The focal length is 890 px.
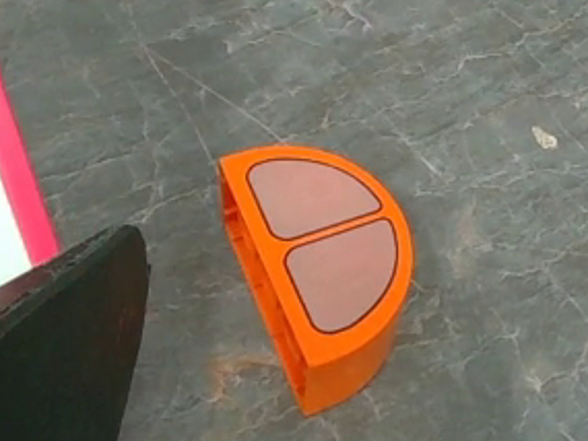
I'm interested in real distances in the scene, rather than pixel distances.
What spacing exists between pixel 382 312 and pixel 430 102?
3.97 inches

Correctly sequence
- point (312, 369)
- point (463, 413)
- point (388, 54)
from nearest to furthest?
point (312, 369) → point (463, 413) → point (388, 54)

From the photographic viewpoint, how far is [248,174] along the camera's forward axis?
0.767 ft

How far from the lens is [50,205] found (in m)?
0.265

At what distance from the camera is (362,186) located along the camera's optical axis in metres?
0.233

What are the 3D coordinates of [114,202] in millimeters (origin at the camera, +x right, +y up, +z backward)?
(-50, 6, -266)

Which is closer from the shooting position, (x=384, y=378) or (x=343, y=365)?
(x=343, y=365)

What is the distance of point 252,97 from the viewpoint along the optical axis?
0.289 m

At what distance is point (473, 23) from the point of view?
31.2 cm

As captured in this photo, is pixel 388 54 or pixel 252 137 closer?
pixel 252 137

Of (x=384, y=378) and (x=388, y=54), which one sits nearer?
(x=384, y=378)

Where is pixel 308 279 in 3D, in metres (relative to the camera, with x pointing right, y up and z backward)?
(0.004, -0.014, -0.218)

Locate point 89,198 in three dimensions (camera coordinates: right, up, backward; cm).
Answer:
(-5.7, 0.7, -26.7)

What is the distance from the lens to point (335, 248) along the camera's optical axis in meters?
0.222

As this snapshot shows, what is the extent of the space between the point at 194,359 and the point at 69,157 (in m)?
0.076

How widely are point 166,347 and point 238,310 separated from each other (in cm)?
2.1

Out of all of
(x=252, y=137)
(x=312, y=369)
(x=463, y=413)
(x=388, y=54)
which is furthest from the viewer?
(x=388, y=54)

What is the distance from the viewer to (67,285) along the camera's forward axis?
0.122 m

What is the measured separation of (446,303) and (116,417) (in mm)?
127

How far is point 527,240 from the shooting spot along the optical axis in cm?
26.2

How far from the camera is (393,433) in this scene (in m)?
0.230

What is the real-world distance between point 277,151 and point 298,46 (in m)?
0.076
